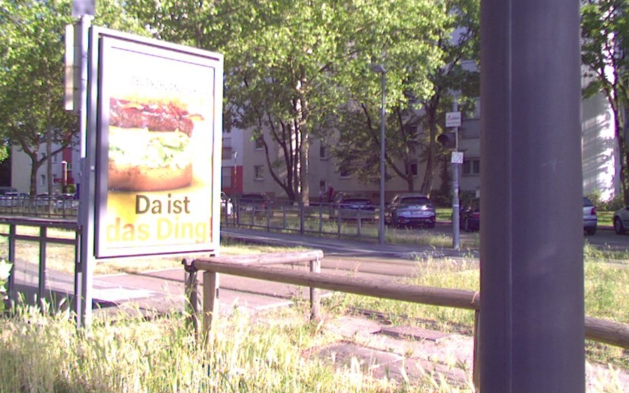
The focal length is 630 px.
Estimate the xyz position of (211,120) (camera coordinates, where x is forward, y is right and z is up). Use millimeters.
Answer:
(6164, -1030, 733)

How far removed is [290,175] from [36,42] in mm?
20326

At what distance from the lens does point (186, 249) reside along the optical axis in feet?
19.5

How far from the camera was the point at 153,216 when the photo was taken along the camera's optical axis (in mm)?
5681

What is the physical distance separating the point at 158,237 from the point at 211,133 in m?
1.14

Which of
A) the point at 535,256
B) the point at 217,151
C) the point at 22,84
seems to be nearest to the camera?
the point at 217,151

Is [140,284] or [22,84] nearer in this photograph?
[140,284]

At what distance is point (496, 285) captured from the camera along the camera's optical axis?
8.68 meters

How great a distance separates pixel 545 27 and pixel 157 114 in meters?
4.29

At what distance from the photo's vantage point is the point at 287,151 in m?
50.9

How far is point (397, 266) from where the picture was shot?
12040 millimetres

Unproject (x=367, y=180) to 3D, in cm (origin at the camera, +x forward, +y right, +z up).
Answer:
(4732, 396, 115)

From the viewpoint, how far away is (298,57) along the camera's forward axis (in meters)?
26.4

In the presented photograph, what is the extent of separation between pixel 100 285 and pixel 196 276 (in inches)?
63.6

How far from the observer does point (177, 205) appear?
580 centimetres

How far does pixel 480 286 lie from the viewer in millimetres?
8658

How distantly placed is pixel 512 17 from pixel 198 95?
446 cm

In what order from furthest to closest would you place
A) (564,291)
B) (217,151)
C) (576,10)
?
(564,291)
(217,151)
(576,10)

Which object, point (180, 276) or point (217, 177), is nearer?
point (217, 177)

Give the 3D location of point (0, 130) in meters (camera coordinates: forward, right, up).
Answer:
(52.92, -26.89, 5.53)

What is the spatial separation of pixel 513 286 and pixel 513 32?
23.3ft

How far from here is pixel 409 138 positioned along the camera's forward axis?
150 feet

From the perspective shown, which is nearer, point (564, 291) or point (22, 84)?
point (564, 291)
